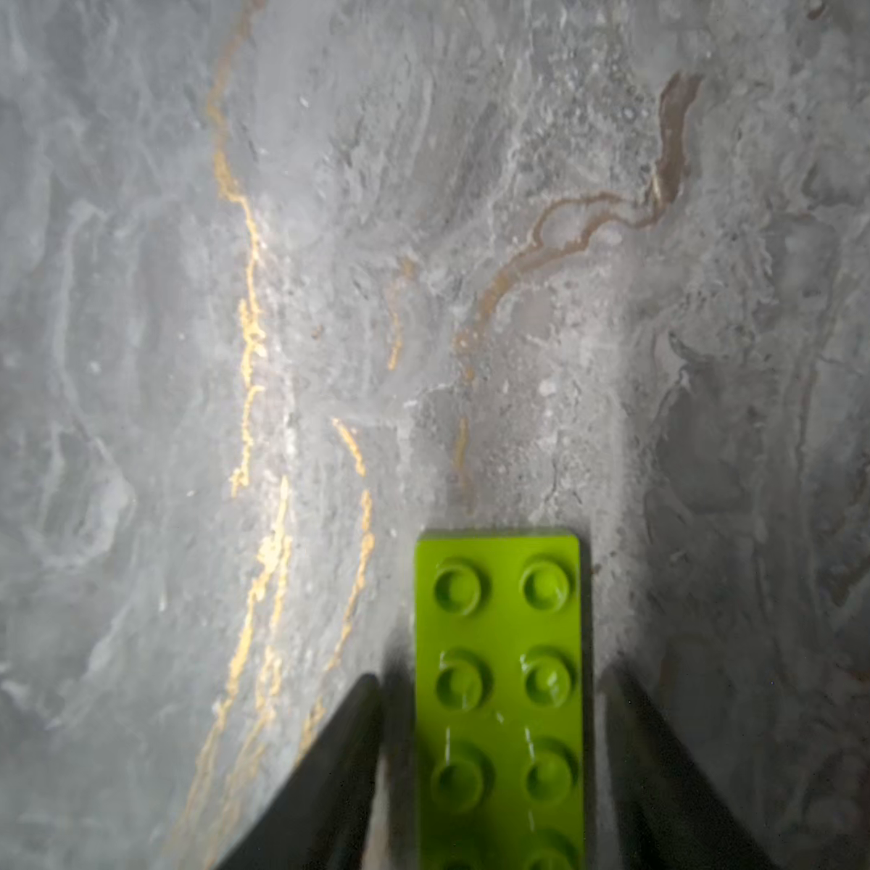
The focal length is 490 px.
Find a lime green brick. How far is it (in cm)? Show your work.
Location: (498, 590)
Opposite edges: (416, 702), (583, 702)
Size in the image = 583 - 416 = 167 px
Physical size ≈ 3.2 cm
Distance = focal length * physical size / size in the image = 490 * 3.2 / 167 = 9.4 cm
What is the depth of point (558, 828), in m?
0.093
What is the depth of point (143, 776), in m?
0.098
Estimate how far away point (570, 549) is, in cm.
9.6
